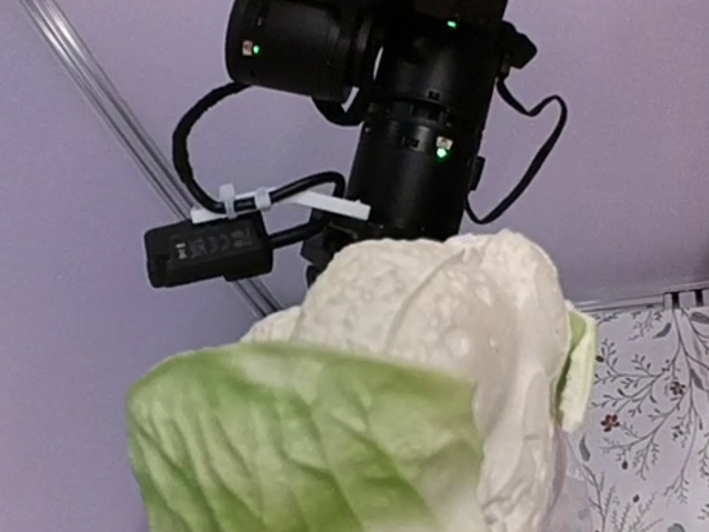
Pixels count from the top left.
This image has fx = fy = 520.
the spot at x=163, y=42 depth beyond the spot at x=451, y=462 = 54.3 cm
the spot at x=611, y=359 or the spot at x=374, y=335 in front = the spot at x=374, y=335
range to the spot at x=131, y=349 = 69.4 cm
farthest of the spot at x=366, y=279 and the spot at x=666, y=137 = the spot at x=666, y=137
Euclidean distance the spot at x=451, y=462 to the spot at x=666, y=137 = 53.0 cm
